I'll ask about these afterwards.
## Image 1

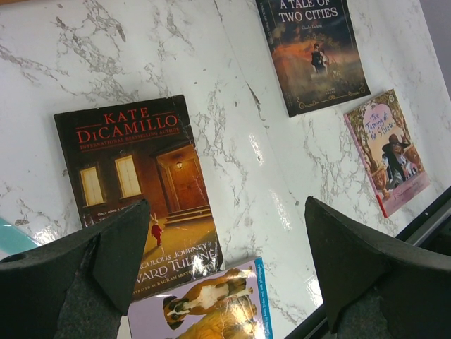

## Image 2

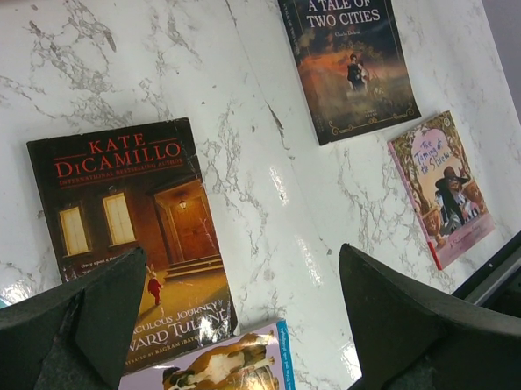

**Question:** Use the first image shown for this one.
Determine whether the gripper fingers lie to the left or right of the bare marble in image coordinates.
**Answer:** Right.

